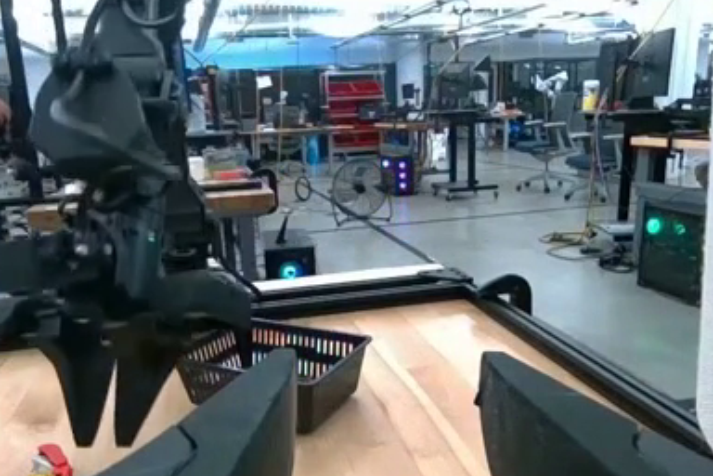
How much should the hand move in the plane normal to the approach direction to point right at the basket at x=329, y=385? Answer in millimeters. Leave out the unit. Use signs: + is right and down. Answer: (-19, 210)
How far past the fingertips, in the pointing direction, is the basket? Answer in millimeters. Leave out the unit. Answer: 351
